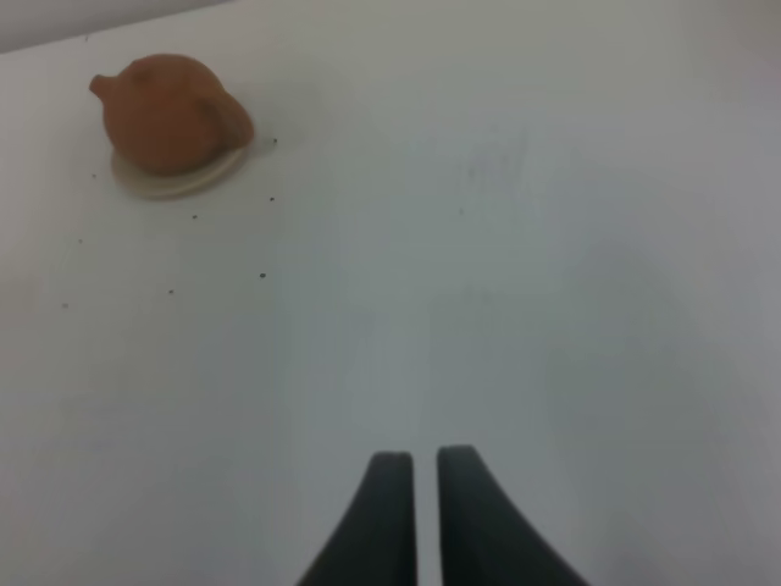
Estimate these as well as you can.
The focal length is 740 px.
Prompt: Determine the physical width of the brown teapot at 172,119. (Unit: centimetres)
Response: 8.5

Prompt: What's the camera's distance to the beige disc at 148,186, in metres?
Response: 0.550

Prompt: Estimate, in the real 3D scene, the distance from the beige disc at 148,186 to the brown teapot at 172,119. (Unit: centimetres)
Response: 6.5

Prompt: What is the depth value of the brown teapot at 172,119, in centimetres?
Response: 50.9

